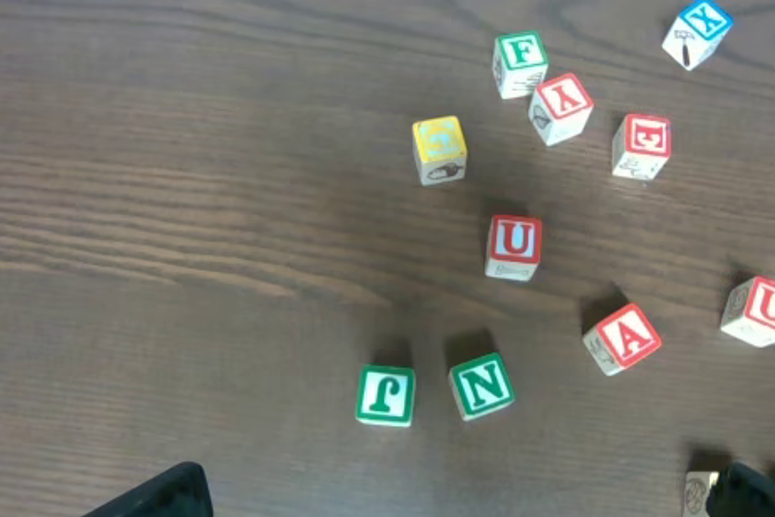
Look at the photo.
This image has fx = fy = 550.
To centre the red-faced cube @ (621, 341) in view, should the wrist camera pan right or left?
Right.

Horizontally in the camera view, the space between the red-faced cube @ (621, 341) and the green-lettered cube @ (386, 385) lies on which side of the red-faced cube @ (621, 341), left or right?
Left.

